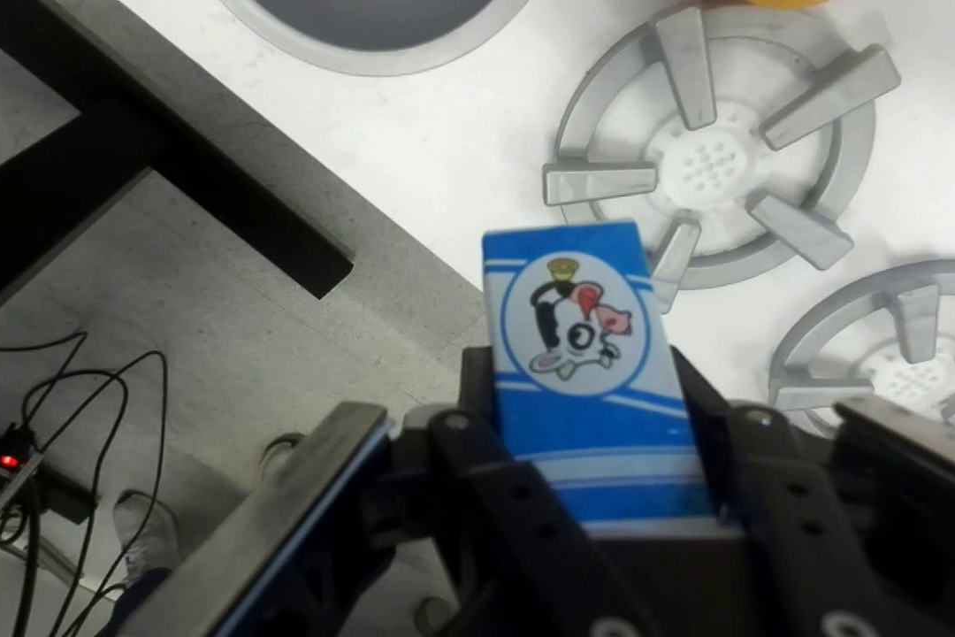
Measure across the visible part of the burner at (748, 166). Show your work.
Real span ≈ 13.3 cm
Edge pixels: (565, 114), (853, 196)
Span in the image = √((853 - 565)² + (196 - 114)²) = 299 px
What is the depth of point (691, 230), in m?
0.294
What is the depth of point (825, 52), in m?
0.255
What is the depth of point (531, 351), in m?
0.142
